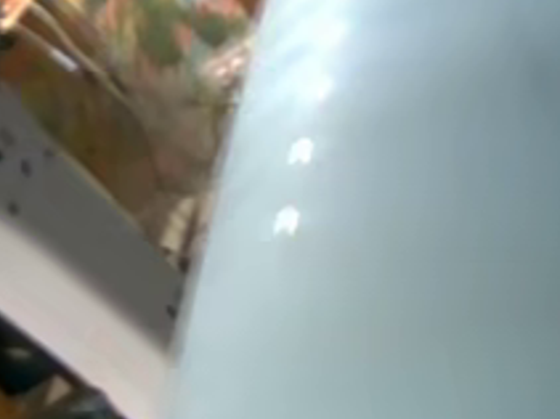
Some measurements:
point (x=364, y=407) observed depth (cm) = 6.8
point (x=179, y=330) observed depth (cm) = 41.0
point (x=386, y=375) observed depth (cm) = 6.8
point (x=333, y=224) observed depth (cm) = 7.5
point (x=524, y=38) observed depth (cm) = 7.3
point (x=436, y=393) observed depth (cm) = 6.5
